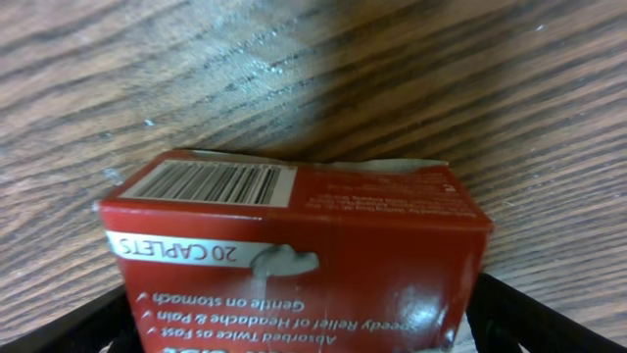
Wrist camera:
How far is it from the fingertips to the red box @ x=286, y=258? Answer in a sentence.
Answer:
The straight-line distance between the gripper tips and the red box is 0.040m.
